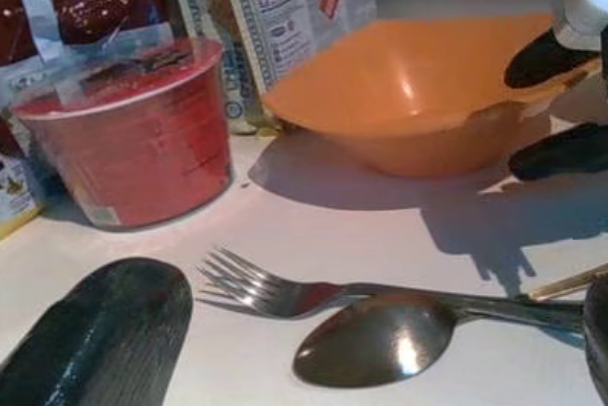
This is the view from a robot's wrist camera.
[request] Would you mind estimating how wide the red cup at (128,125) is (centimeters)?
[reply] Looks like 10.3 cm.
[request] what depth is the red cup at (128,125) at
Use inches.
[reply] I'd estimate 13.1 in.
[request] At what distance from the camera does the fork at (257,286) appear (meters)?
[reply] The camera is 0.292 m from the fork at (257,286).
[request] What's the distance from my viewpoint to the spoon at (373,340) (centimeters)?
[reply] Close to 24.7 cm.
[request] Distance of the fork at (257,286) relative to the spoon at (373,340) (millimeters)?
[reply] Close to 71 mm.
